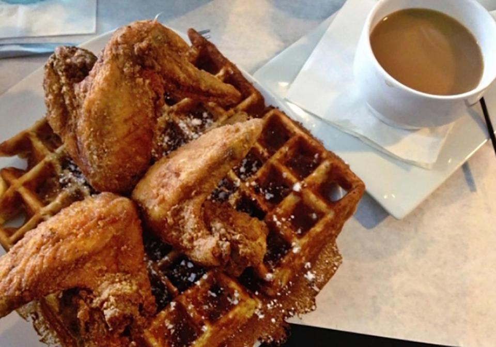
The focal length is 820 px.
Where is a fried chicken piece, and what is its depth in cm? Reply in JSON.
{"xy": [123, 100], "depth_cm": 47.9}
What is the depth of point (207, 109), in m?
0.55
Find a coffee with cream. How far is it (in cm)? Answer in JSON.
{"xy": [428, 51], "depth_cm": 57.0}
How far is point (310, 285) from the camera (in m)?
0.54
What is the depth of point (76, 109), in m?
0.49
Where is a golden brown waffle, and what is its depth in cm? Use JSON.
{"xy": [292, 196], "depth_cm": 52.4}
